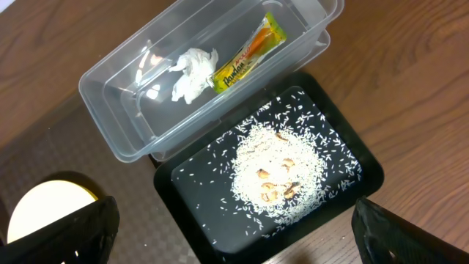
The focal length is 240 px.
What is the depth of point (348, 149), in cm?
33.8
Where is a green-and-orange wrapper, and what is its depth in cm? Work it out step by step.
Location: (245, 53)
Edges: (214, 88), (278, 25)
Apparent size = sqrt((278 - 214)**2 + (88 - 25)**2) = 90 px
True size ~ 13.3 cm
Distance = focal length * true size / apparent size = 240 * 13.3 / 90 = 35.5 cm
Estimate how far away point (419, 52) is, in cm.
33.2
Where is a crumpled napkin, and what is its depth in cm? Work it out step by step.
Location: (192, 73)
Edges: (192, 100), (194, 48)
Apparent size = sqrt((194 - 192)**2 + (100 - 48)**2) = 52 px
True size ~ 7.9 cm
Distance = focal length * true size / apparent size = 240 * 7.9 / 52 = 36.5 cm
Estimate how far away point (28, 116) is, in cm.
43.4
